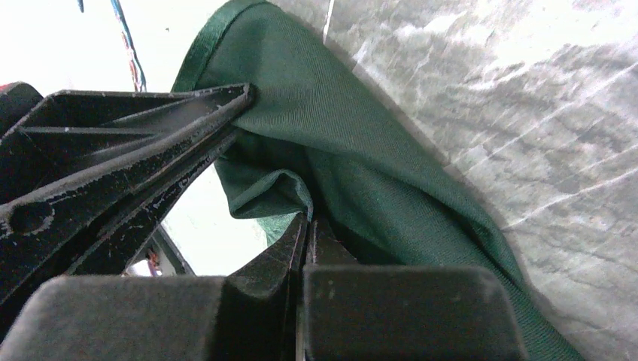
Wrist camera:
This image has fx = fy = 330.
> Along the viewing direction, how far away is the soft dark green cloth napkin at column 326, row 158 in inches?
approximately 4.8 inches
